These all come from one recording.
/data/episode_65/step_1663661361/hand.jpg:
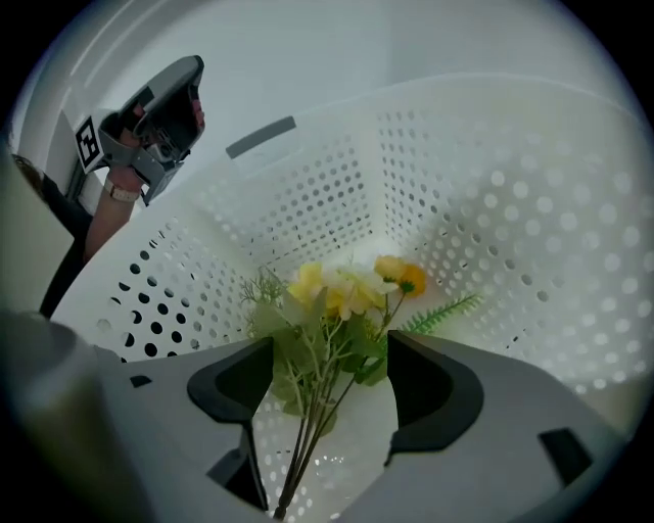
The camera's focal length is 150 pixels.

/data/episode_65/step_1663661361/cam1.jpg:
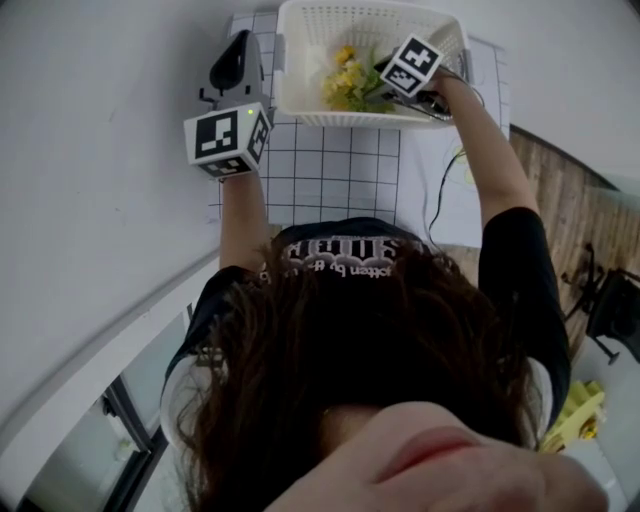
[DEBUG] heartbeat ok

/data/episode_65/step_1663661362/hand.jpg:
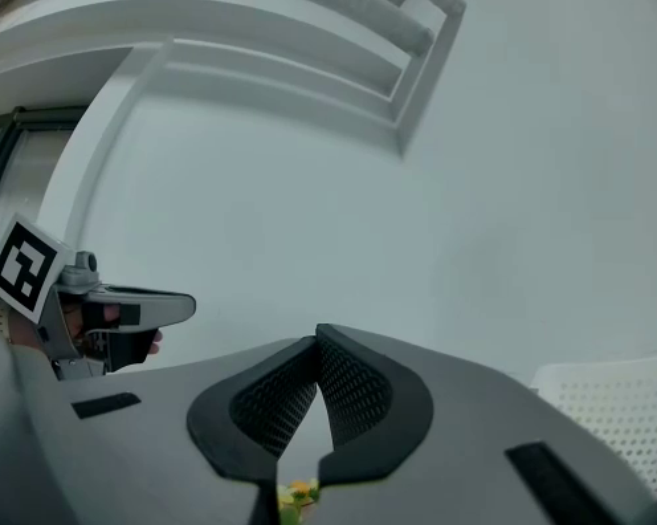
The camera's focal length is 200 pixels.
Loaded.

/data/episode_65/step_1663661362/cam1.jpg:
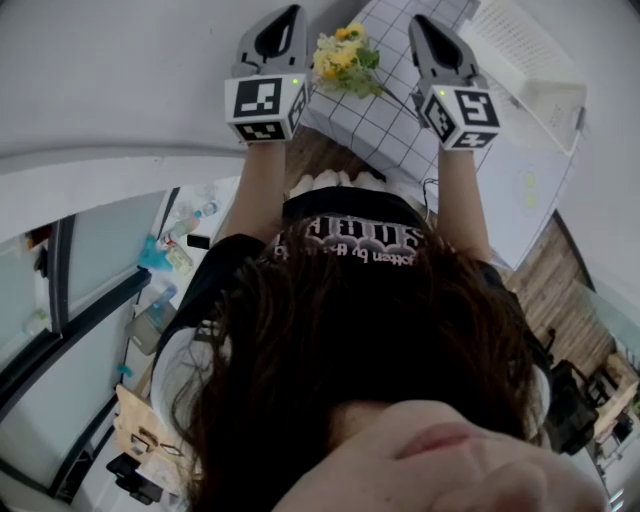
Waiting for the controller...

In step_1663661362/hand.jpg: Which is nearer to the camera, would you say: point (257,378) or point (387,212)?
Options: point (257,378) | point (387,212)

point (257,378)

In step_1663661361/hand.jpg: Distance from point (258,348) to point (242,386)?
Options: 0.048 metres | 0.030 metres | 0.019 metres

0.019 metres

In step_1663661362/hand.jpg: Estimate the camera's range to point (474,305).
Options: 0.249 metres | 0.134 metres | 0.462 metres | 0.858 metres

0.462 metres

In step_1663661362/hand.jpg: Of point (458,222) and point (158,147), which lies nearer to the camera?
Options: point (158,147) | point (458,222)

point (158,147)

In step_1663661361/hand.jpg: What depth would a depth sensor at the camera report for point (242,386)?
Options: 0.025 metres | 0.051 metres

0.051 metres

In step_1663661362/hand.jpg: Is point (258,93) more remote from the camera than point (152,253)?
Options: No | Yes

Yes

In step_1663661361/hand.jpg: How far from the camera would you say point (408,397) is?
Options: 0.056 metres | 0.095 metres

0.056 metres

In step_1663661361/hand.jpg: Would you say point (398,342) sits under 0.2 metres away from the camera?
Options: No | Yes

Yes

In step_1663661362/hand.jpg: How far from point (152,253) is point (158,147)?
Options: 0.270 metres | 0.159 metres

0.270 metres

